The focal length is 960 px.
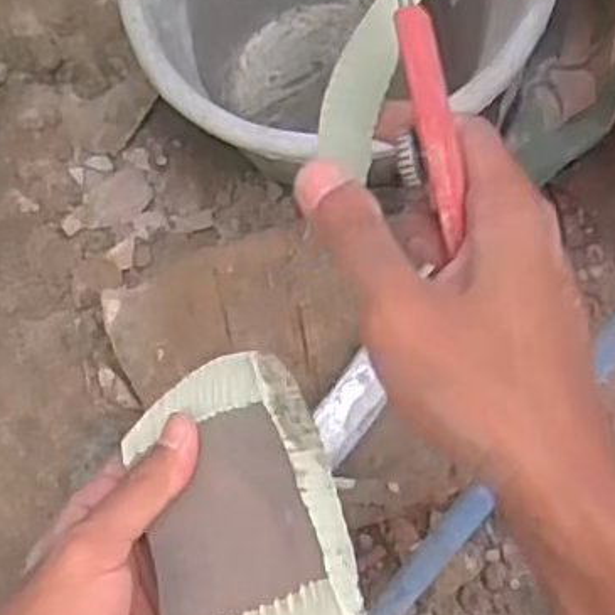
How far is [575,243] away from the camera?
28.23 inches

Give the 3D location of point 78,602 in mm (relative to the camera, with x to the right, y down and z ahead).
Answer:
(-82, 105, 334)

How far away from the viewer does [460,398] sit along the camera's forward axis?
296 millimetres

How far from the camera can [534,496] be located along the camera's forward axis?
28.8 centimetres

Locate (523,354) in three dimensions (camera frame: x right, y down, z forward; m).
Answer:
(0.066, 0.015, 0.299)

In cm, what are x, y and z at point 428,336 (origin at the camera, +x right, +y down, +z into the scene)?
(3.7, 0.9, 30.0)

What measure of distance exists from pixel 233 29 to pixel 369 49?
0.375 meters

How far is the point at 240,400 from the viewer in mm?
353

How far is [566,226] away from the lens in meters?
0.719

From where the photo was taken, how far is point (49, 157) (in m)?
0.715

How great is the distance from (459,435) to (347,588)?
72 mm

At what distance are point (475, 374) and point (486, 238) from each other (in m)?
0.049

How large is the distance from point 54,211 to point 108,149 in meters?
0.061

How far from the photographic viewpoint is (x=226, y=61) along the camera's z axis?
2.372 feet

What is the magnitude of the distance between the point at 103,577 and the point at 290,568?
0.068 m

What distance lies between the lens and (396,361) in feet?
0.990

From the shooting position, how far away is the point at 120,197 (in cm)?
69.7
